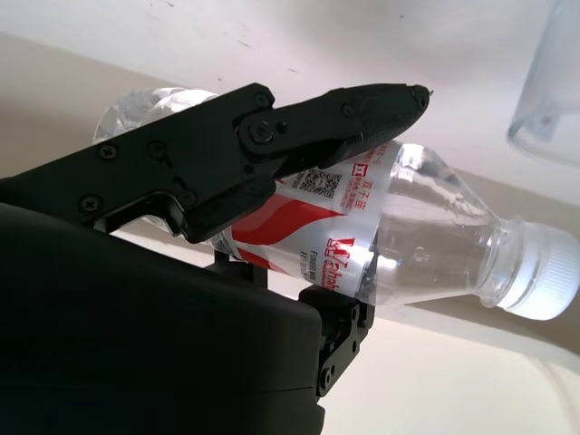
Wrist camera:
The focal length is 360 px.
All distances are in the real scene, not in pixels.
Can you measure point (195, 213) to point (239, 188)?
1.1cm.
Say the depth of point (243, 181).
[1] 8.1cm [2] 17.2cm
1
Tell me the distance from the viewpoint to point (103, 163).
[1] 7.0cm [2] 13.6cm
1
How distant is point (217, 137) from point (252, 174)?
1.1cm.
